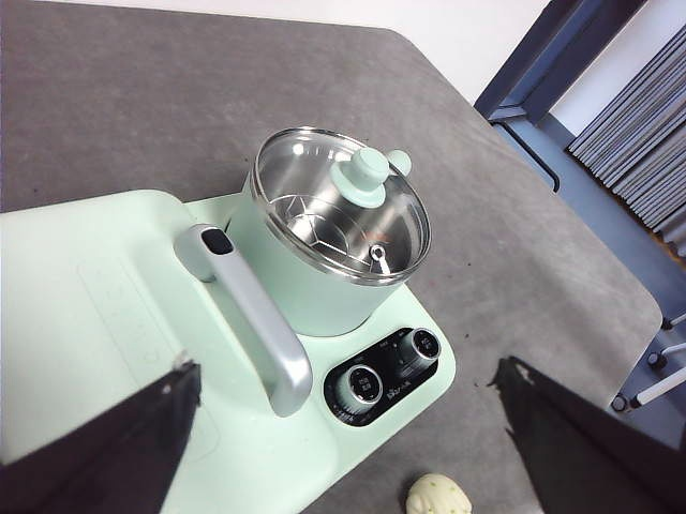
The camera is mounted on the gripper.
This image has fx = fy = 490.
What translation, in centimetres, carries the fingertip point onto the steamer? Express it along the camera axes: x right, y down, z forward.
(-3.1, 0.3, 24.2)
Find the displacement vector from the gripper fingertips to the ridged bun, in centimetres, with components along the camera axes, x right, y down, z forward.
(7.1, 16.8, 28.0)
